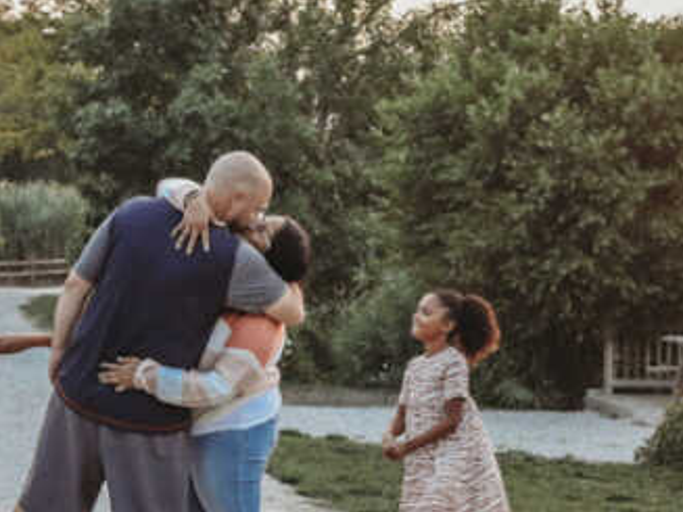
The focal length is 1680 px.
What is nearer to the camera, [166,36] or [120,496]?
[120,496]

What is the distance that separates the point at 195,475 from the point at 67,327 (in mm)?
697

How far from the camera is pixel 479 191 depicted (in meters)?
19.0

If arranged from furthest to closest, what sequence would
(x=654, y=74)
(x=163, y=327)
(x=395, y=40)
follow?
(x=395, y=40) > (x=654, y=74) > (x=163, y=327)

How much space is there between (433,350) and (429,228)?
12945 millimetres

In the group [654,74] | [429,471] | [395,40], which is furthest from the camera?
[395,40]

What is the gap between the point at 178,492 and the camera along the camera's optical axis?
5745mm

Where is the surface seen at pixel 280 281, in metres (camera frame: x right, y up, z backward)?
(-0.21, -0.09, -5.73)

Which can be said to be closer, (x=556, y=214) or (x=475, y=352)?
(x=475, y=352)

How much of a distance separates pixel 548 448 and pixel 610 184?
13.8 ft

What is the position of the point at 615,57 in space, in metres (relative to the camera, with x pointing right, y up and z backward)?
(3.05, 2.21, -19.05)

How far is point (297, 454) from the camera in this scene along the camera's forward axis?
13.4 meters

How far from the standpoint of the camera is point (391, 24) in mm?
29311

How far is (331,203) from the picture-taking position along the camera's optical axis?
2433cm

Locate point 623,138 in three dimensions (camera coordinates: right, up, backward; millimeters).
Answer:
(3061, 1263, -18475)

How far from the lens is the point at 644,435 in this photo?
15955mm

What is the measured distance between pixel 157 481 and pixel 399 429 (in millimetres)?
1583

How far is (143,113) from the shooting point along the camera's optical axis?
23.4 m

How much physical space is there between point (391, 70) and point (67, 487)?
21646 millimetres

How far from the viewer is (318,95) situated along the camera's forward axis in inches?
1027

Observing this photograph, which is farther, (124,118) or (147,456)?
(124,118)

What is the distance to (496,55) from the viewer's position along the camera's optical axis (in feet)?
63.8

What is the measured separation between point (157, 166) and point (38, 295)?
19146mm
